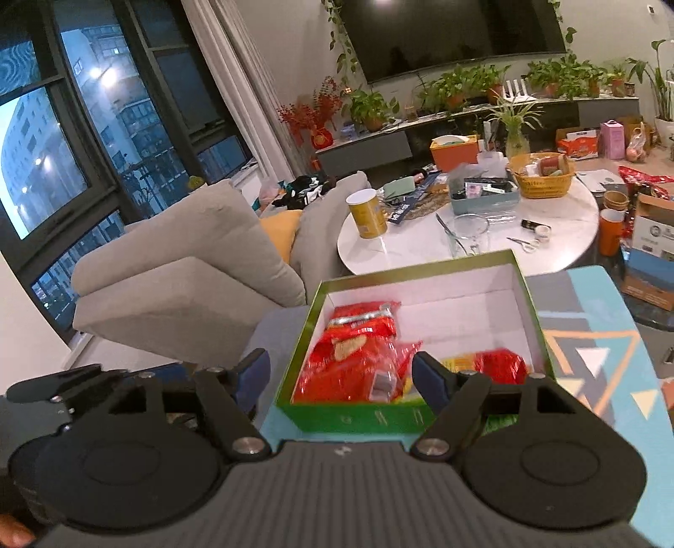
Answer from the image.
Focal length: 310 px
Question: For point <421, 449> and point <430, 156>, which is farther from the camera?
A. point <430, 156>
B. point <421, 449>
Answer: A

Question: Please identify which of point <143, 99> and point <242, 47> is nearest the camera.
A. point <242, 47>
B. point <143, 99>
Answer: B

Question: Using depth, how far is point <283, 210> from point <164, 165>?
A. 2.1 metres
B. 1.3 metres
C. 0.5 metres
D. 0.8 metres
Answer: D

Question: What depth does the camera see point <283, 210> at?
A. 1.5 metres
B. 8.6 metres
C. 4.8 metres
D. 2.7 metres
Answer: A

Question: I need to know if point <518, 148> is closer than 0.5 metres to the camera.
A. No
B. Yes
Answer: A

